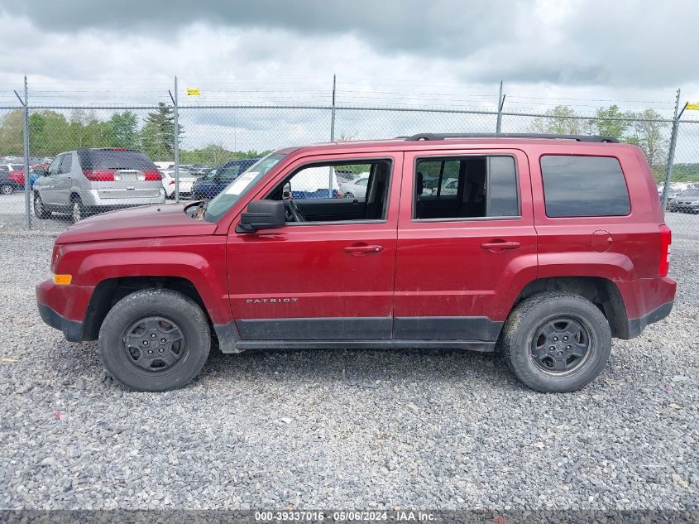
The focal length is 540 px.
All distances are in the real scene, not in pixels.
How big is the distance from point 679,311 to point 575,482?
4207mm

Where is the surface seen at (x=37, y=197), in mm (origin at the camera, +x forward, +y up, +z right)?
(13031, 1543, -7459)

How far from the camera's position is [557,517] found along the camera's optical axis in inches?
107

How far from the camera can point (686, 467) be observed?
125 inches

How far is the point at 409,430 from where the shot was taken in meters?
3.54

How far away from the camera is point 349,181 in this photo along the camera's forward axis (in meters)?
8.32

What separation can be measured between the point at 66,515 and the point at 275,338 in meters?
1.73

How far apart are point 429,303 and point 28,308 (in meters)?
4.58

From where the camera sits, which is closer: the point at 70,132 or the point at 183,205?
the point at 183,205

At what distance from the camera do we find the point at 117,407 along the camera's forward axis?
3.76m

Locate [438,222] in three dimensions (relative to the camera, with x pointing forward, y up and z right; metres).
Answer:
(3.91, 0.28, 0.64)

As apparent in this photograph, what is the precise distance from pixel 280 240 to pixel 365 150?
92 cm

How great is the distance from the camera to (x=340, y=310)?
395 cm

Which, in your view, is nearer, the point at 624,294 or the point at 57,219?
the point at 624,294

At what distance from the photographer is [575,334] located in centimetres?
407

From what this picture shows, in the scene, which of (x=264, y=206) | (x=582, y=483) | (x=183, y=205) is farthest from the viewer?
(x=183, y=205)

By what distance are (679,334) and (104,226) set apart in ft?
17.8

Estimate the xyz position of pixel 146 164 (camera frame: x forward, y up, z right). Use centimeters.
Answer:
(1130, 203, -421)

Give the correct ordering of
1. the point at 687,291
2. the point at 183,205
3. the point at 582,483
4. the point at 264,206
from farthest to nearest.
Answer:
the point at 687,291 > the point at 183,205 > the point at 264,206 > the point at 582,483

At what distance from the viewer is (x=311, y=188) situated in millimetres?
8688

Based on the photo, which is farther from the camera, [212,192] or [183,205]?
[212,192]

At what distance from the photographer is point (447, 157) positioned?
4.00 m

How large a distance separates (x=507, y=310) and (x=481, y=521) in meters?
1.69
